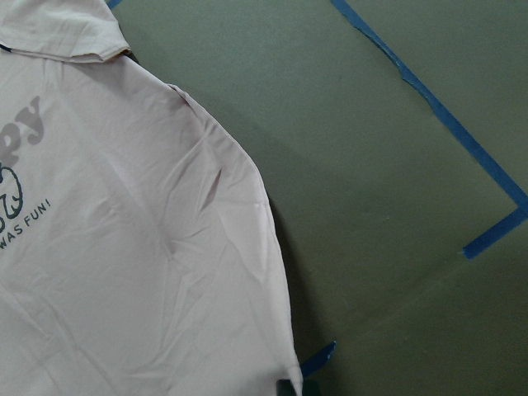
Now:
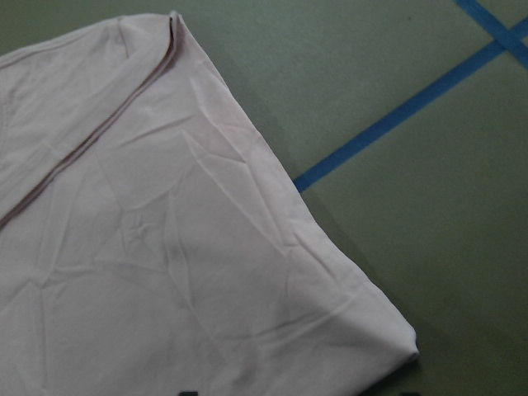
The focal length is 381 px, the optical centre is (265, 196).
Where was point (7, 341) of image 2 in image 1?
out of view
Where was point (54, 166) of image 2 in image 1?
out of view
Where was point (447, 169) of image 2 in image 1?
out of view
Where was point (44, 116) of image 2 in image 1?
out of view
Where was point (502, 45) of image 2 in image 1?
out of view
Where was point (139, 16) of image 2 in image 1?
out of view
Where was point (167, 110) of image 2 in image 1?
out of view
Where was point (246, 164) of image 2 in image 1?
out of view
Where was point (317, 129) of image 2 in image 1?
out of view
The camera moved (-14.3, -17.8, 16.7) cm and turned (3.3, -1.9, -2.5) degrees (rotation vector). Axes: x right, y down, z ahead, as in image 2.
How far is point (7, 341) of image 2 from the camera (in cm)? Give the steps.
Match in image 1: out of view, so can't triangulate
Depth by eye ≈ 27.3 cm
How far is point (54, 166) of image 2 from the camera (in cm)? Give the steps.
Match in image 1: out of view, so can't triangulate
Depth by eye ≈ 29.9 cm
